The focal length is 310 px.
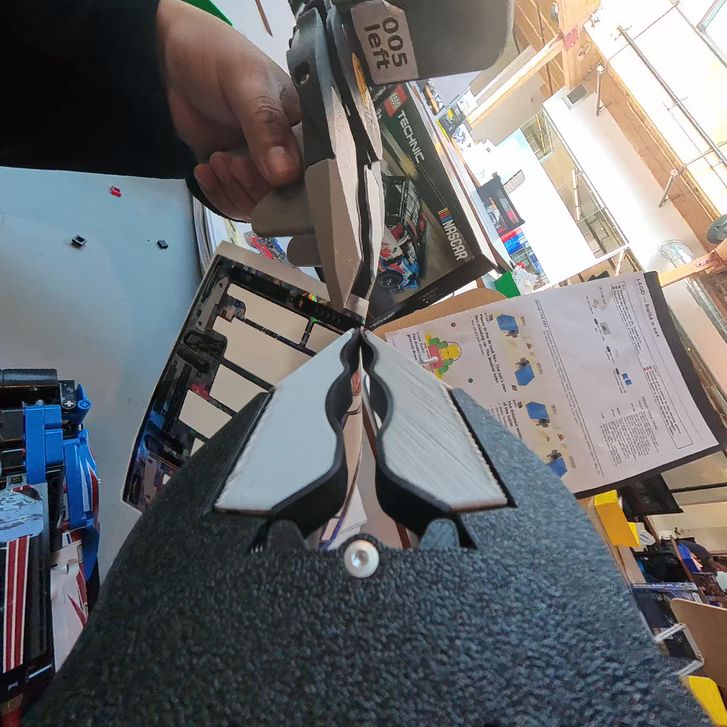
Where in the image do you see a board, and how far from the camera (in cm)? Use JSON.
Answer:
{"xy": [551, 373], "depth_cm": 43.7}

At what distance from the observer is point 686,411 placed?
17.81 inches

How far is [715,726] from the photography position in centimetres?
130.8

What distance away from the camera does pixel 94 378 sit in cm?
26.0

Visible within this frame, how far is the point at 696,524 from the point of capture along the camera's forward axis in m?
4.92

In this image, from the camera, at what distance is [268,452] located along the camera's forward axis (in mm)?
75

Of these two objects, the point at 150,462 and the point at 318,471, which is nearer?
the point at 318,471

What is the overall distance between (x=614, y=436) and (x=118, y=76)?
607 mm

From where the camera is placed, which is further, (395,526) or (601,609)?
(395,526)

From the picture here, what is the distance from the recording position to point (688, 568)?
154.11 inches

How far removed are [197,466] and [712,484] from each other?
6.56m

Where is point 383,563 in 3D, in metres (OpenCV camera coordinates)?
(0.003, 0.034, 0.051)

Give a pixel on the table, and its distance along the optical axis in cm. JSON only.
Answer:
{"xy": [78, 314], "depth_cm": 26.9}

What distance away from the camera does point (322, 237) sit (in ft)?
0.46

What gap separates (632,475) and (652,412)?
3.97 inches

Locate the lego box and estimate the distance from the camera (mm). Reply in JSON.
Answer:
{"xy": [425, 189], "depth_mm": 502}

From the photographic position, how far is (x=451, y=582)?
49mm

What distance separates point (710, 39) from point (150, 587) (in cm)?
817.3

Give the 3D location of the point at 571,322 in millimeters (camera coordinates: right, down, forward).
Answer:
(309, -61, 454)

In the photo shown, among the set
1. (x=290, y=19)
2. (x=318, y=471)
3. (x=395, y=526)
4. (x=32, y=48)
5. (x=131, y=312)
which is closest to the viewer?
(x=318, y=471)
